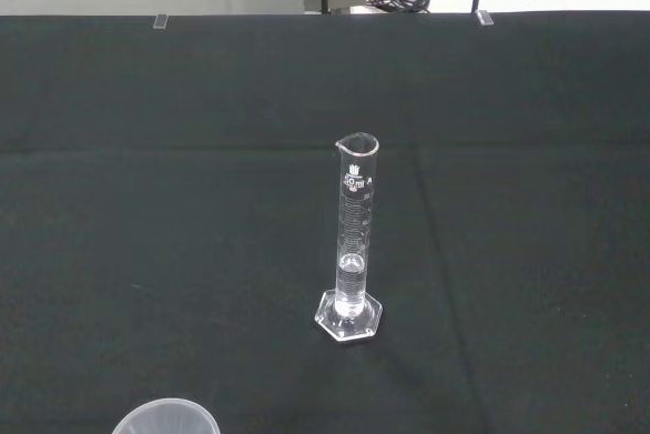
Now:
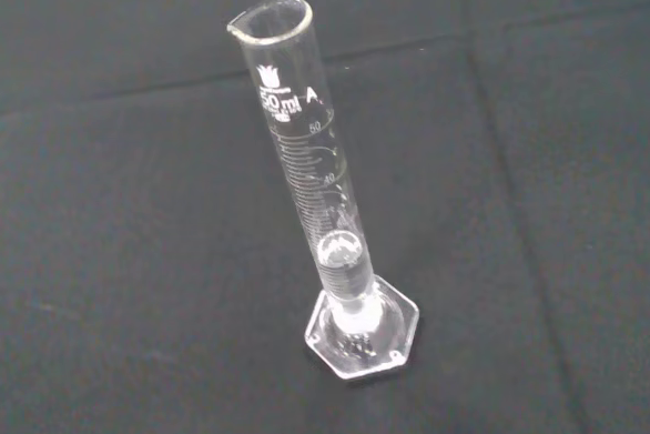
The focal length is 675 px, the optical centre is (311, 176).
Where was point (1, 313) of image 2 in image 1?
[103, 287]
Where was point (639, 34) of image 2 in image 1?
[515, 161]
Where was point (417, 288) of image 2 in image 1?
[380, 295]
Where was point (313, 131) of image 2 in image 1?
[365, 198]
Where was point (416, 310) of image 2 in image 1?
[381, 307]
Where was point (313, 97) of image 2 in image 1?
[370, 181]
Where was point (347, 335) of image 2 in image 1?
[342, 317]
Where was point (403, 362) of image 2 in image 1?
[372, 334]
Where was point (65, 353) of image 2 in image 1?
[155, 315]
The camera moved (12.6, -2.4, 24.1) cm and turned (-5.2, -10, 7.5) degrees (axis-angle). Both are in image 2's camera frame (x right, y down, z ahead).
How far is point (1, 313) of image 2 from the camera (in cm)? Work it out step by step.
Same point in image 1: (103, 287)
Lens distortion: small
Without the rotation = (103, 287) rotated by (5.2, 10, -7.5) degrees = (239, 239)
Shift in x = 239 - 1 = 238 px
Pixels from centre = 239 - 311 = -72 px
Depth = (focal length * move right - pixels from centre * move ahead) / shift = (675 * 12.6 - (-72) * 24.1) / 238 = (8505 - (-1735.2)) / 238 = 10240.2 / 238 = 43.0 cm
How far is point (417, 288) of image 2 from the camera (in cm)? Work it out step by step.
Same point in image 1: (380, 295)
Lens distortion: small
Without the rotation = (380, 295) rotated by (5.2, 10, -7.5) degrees = (512, 218)
Shift in x = 512 - 417 = 95 px
Pixels from centre = 512 - 311 = 201 px
Depth = (focal length * move right - pixels from centre * move ahead) / shift = (675 * 12.6 - 201 * 24.1) / 95 = (8505 - 4844.1) / 95 = 3660.9 / 95 = 38.5 cm
